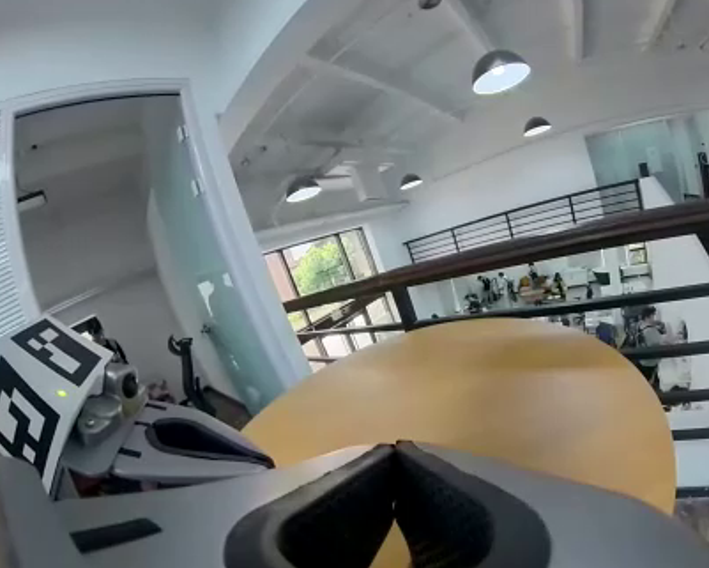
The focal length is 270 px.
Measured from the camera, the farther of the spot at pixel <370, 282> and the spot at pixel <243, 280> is the spot at pixel <243, 280>.
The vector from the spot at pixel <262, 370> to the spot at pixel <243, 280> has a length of 0.55 metres.
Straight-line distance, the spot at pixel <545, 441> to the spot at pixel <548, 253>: 0.56 metres.
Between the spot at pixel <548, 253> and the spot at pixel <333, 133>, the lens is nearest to the spot at pixel <548, 253>.
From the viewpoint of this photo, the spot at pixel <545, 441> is 0.30 metres away.
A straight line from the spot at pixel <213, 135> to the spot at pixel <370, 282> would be 1.21 metres long.
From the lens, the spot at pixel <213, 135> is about 1.36 metres away.
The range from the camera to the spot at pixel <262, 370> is 1.55 metres.
